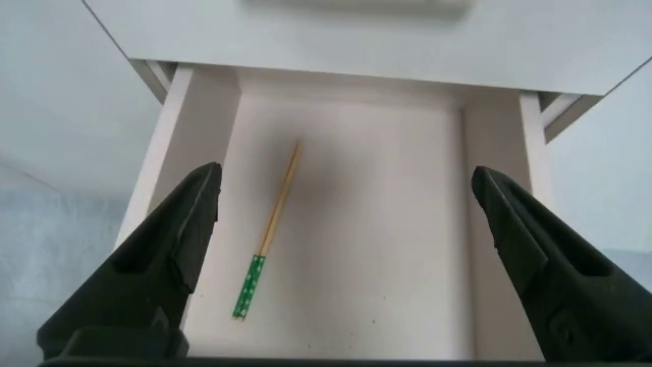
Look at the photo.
[request] What's the depth to the surface at (311, 199)?
(A) 42 cm (B) 86 cm (C) 174 cm (D) 354 cm
[reply] (A)
[request] Which is further off, the surface at (50, 257) or the surface at (444, 114)?
(A) the surface at (444, 114) (B) the surface at (50, 257)
[reply] (B)
[request] Distance from camera to the surface at (361, 323): does it exceed 90 cm?
(A) Yes (B) No
[reply] (B)
[request] please estimate depth for the surface at (440, 271)
(A) 248 cm (B) 39 cm (C) 73 cm (D) 134 cm
[reply] (B)
[request] What depth does the camera see the surface at (285, 236) at?
(A) 4 cm (B) 20 cm (C) 41 cm (D) 9 cm
[reply] (C)
[request] What distance is there between the surface at (50, 257) and the surface at (465, 341)?
(A) 52 cm (B) 145 cm (C) 87 cm
[reply] (C)
[request] I'd like to know the distance between the surface at (444, 114) and the surface at (361, 323).
(A) 28 cm (B) 20 cm
[reply] (A)
